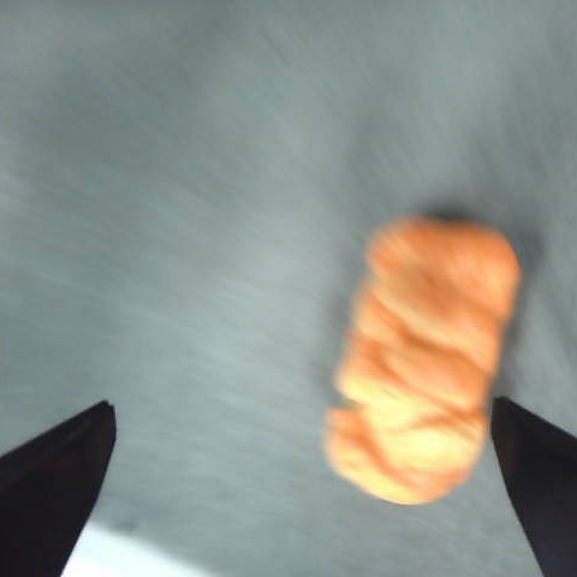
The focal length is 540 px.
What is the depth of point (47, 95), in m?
0.314
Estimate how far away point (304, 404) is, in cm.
25.4
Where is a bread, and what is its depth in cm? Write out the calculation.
Position in the image: (426, 354)
Endpoints: (390, 500), (449, 222)
Span in pixels = √((449 − 390)² + (500 − 222)²) = 284 px
Real span ≈ 11.5 cm
Depth = focal length × real span / span in pixels = 540 × 11.5 / 284 = 21.9 cm
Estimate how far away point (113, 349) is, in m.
0.287
